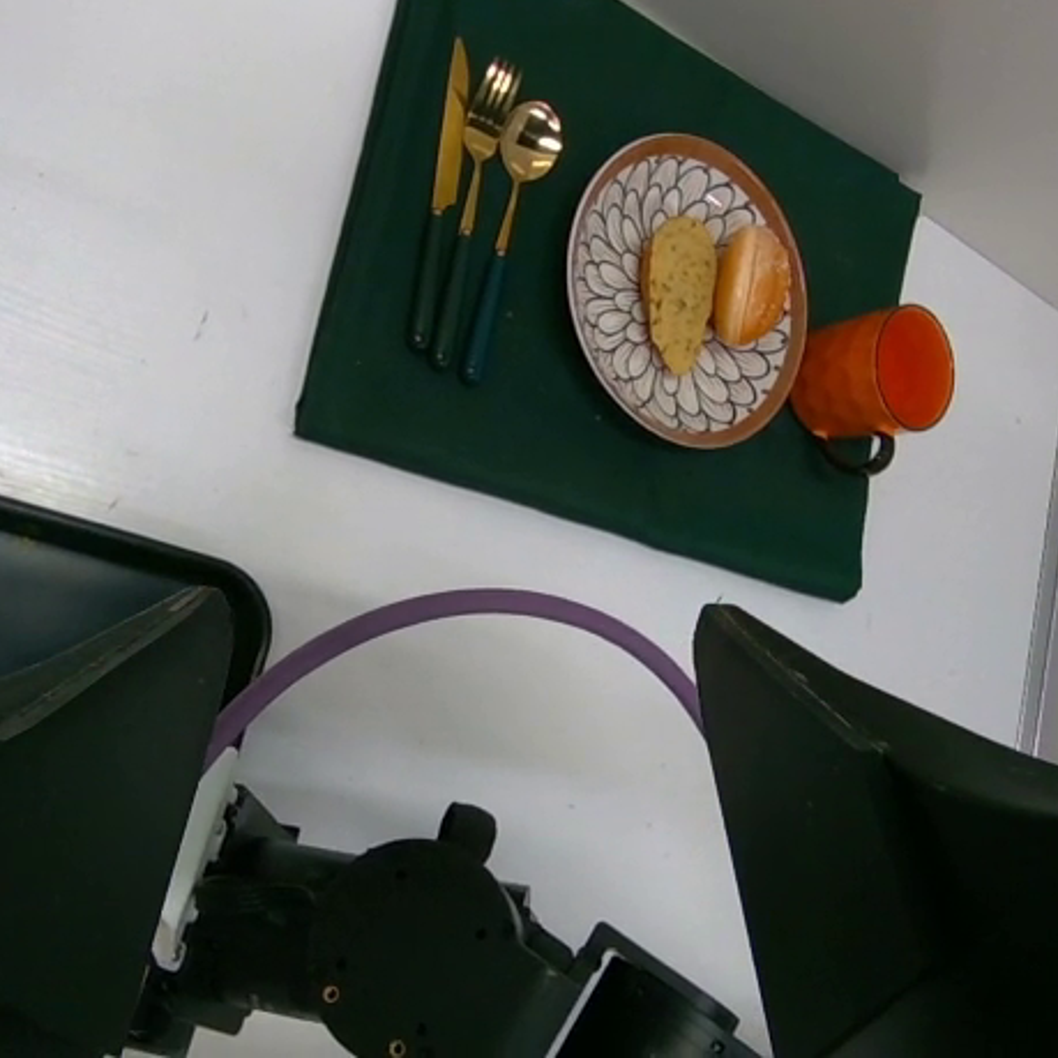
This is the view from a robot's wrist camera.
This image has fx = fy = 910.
Q: For the patterned plate at [655, 180] to reach the location of the orange cup at [874, 376], what distances along the camera's left/right, up/down and forward/back are needed? [millimeters]
A: 150 to the right / 128 down / 12 forward
Q: I need the slice at the orange cup. Do I move it left or right in the picture?
A: right
